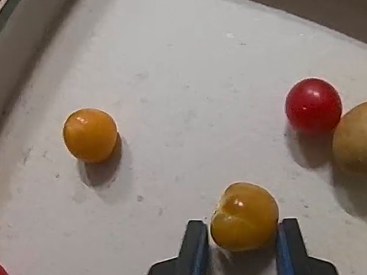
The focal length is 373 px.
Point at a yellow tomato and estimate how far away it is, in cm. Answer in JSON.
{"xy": [245, 217], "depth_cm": 11.1}
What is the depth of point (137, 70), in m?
0.155
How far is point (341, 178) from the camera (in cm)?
13.1
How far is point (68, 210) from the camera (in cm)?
14.4
